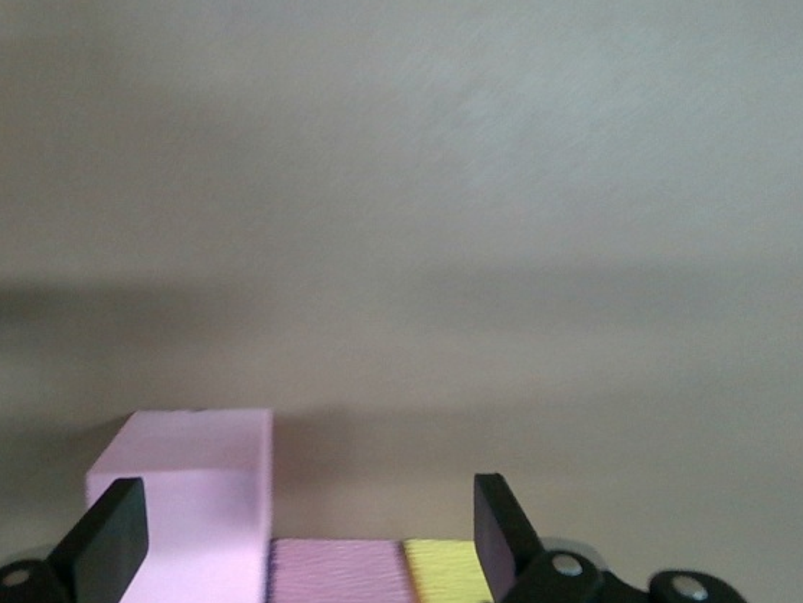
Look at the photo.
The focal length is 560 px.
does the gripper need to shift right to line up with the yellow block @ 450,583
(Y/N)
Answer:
Y
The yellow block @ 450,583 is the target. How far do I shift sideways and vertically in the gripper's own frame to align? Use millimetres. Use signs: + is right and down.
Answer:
[57, 88]
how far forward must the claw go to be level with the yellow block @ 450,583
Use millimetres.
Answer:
78
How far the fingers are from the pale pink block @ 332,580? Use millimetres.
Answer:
106
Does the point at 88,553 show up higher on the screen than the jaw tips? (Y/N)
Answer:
N
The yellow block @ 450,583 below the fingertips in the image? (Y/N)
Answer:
Y
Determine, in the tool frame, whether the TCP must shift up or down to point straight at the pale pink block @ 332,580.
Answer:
down
